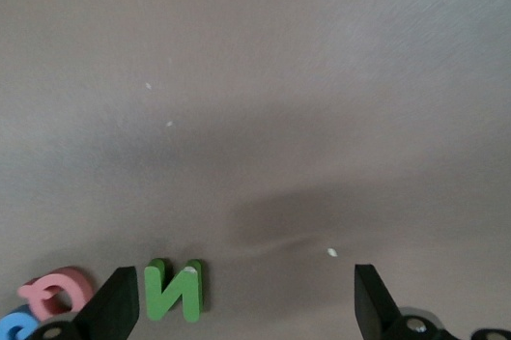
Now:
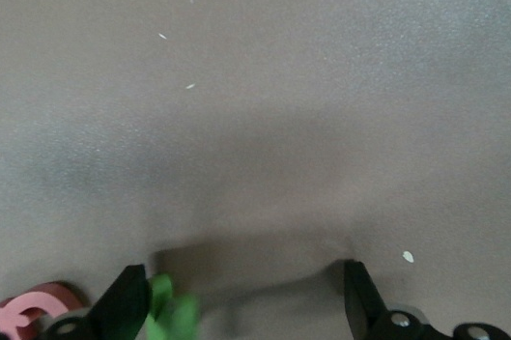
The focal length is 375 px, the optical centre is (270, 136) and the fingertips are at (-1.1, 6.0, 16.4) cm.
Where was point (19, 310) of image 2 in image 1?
[44, 287]
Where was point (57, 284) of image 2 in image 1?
[72, 268]
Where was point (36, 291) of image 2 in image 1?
[56, 273]
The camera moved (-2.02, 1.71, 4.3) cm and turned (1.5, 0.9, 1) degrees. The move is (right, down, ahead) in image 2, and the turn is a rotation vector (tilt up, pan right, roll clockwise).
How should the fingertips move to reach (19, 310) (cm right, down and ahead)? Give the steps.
Match in image 1: (44, 287)
Lens distortion: small
Without the rotation = (44, 287) rotated by (-1.5, -0.9, -1) degrees = (36, 304)
Shift in x = 36 - 19 = 17 px
Pixels from centre = 36 - 270 = -234 px
Depth = (focal length * move right - pixels from centre * move ahead) / shift = (375 * (-2.02) - (-234) * 4.3) / 17 = (-757.5 - (-1006.2)) / 17 = 248.7 / 17 = 14.6 cm
Right of the camera ≈ -9.9 cm
Down from the camera ≈ 6.9 cm
From the fingertips = (right, down, depth) - fingertips = (-9.9, 6.9, 14.6) - (-1.1, 6.0, 16.4) = (-8.8, 0.9, -1.8) cm
Between the fingers? no
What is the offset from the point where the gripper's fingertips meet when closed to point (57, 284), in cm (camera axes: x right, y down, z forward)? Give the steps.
Match in image 1: (72, 268)
Lens distortion: small
Without the rotation = (72, 268) rotated by (-1.5, -0.9, -1) degrees = (65, 284)
Shift in x = 65 - 57 = 8 px, too small to triangulate
Estimated depth ≈ 15.9 cm
Right of the camera ≈ -9.2 cm
Down from the camera ≈ 6.3 cm
From the fingertips = (right, down, depth) - fingertips = (-9.2, 6.3, 15.9) - (-1.1, 6.0, 16.4) = (-8.1, 0.3, -0.5) cm
Between the fingers? no
